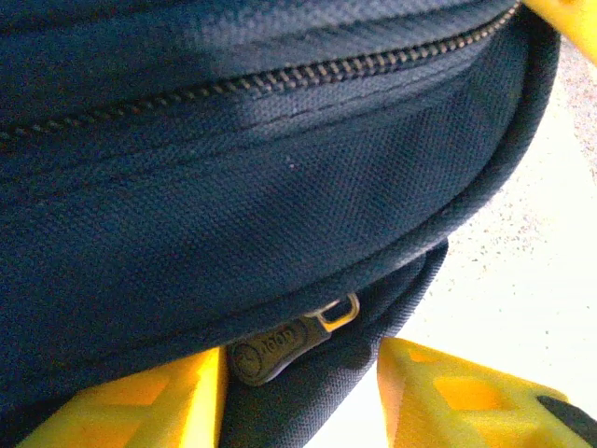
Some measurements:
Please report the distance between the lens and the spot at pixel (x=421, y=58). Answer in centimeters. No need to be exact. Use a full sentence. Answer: The z-distance from the camera to the spot at pixel (x=421, y=58) is 6 cm.
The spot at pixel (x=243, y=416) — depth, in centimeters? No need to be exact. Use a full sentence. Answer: Relative to the camera, the spot at pixel (x=243, y=416) sits at a depth of 9 cm.
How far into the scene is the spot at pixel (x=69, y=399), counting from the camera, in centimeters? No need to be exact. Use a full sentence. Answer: The spot at pixel (x=69, y=399) is at a depth of 6 cm.
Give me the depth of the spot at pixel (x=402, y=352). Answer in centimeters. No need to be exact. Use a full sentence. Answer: The depth of the spot at pixel (x=402, y=352) is 8 cm.
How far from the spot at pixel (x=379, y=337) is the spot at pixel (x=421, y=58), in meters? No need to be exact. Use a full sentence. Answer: Measured in 3D, the distance from the spot at pixel (x=421, y=58) to the spot at pixel (x=379, y=337) is 0.07 m.
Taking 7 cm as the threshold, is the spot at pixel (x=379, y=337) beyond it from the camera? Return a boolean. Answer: true
